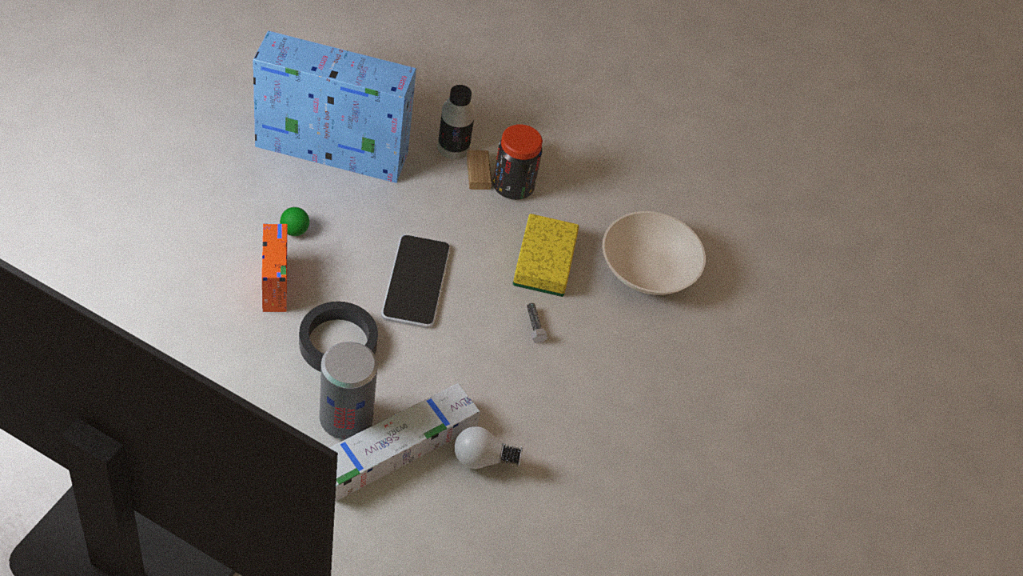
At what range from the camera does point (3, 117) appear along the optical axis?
1.983 meters

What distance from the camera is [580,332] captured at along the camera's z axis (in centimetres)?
187.9

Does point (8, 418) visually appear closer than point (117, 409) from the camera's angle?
No

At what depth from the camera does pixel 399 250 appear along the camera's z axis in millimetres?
1916

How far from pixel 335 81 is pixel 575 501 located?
63.5 centimetres

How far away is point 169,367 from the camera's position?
121.2cm

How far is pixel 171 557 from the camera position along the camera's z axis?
1599mm

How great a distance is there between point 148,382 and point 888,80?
4.703 ft

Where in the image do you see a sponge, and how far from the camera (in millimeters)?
(546, 255), 1913 millimeters

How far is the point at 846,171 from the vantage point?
212.7 centimetres

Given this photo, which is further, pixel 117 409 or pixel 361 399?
pixel 361 399

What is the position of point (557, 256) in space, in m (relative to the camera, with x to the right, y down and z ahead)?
(0.062, -0.043, 1.915)

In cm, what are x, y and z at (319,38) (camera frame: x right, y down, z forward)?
(-29.4, -38.0, 216.0)

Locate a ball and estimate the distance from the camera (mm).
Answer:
[295,221], 1888 mm

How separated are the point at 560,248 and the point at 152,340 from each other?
552 millimetres

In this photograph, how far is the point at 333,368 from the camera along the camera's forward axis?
64.88 inches

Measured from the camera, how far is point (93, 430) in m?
1.379

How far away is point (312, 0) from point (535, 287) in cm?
64.3

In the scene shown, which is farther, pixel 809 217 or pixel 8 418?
pixel 809 217
